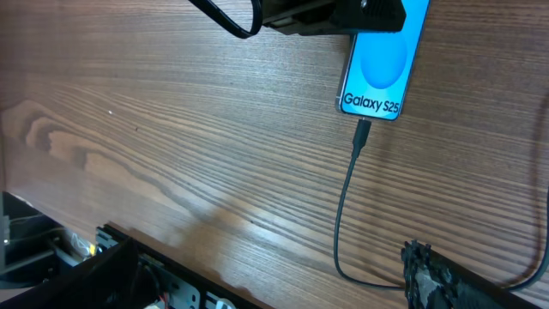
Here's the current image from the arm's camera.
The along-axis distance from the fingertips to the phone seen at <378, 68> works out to 167 millimeters.
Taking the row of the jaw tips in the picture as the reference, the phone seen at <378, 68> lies above it.
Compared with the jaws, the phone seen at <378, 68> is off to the right.
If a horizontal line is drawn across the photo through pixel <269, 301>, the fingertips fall above it.
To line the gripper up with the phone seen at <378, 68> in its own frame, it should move 88 millimeters to the right and 40 millimeters up.
